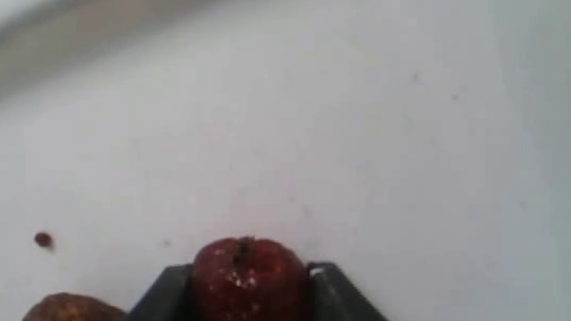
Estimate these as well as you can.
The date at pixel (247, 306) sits 1.6 cm from the gripper's fingertips.
